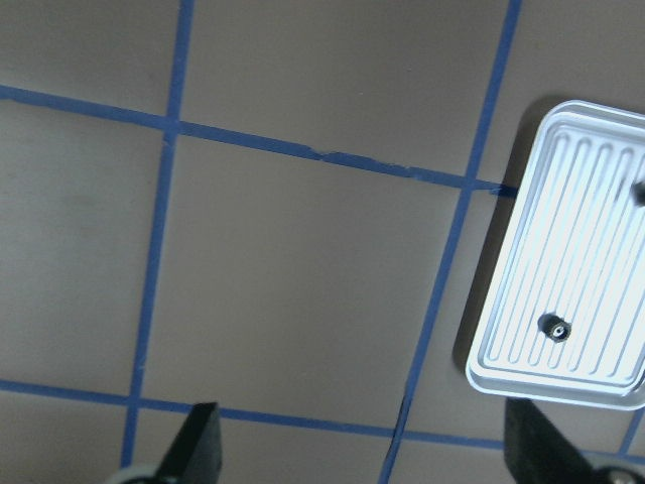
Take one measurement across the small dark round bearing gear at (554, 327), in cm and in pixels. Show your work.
Real size ≈ 3.0 cm
Opposite edges: (540, 316), (567, 337)
Apparent size = √((567 - 540)² + (337 - 316)²) = 34 px
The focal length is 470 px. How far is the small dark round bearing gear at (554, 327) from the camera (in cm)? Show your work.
Depth = focal length × real size / apparent size = 470 × 3.0 / 34 = 41.5 cm
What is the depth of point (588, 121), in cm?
38.0
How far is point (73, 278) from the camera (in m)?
0.379
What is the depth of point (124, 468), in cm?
43.0
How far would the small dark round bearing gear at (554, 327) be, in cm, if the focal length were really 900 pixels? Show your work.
Depth = focal length × real size / apparent size = 900 × 3.0 / 34 = 79.4 cm
